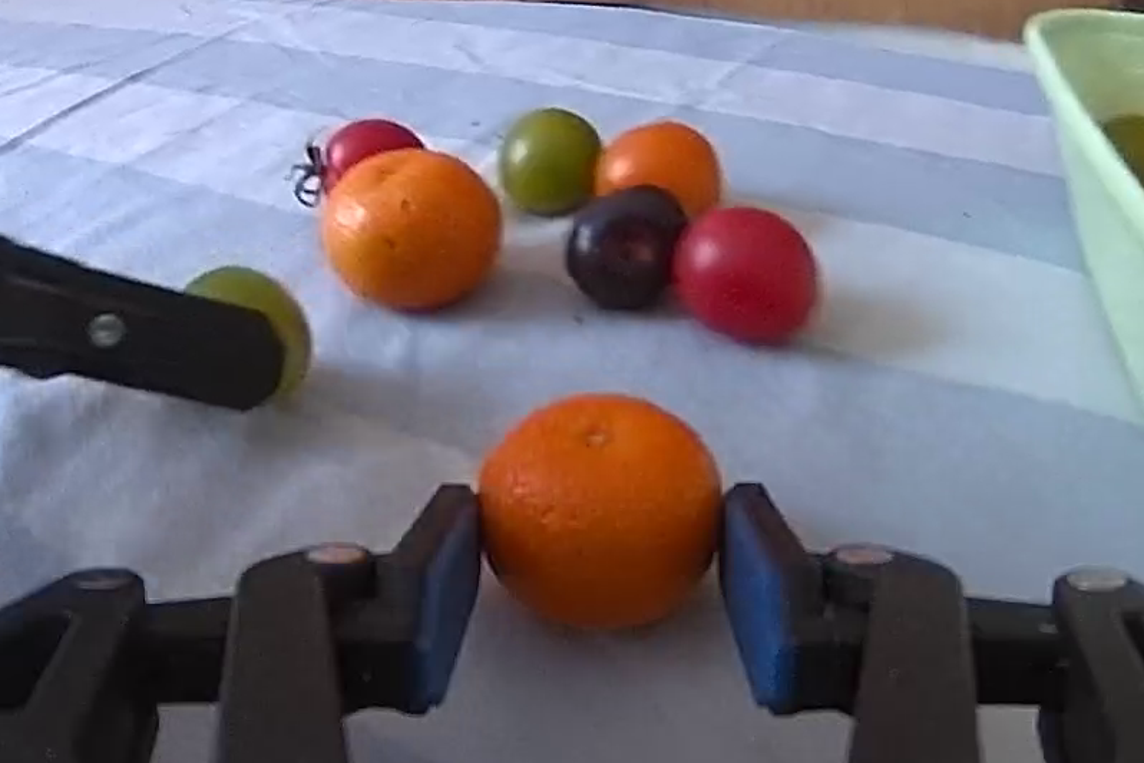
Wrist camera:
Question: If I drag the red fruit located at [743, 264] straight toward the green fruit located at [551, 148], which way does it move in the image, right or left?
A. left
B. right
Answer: A

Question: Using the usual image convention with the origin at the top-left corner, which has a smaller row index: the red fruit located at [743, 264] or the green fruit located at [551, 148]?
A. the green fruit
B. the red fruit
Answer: A

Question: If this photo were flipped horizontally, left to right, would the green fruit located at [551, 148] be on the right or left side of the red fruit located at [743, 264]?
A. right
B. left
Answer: A

